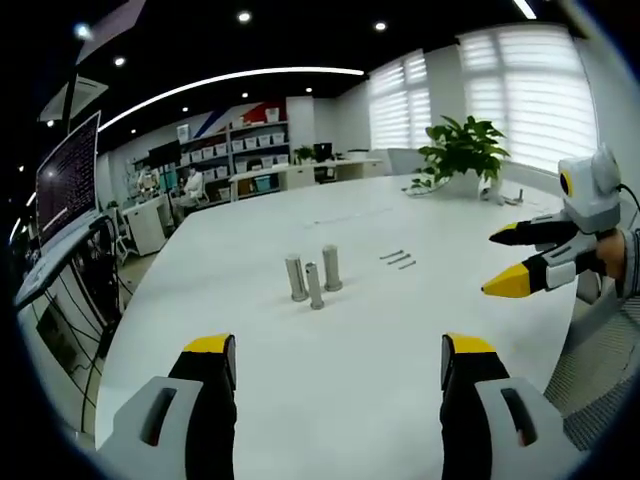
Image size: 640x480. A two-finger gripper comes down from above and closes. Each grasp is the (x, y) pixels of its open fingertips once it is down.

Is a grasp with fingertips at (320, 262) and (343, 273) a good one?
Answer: Yes

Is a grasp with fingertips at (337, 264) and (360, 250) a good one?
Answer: No

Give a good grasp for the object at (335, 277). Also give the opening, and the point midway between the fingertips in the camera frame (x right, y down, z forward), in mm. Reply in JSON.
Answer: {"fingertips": [[316, 269], [345, 266]], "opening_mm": 41, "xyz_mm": [-5, 32, 293]}

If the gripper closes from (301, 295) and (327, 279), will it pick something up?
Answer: Yes

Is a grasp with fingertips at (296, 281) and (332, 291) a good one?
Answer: No

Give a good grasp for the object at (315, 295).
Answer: [[294, 294], [331, 278]]

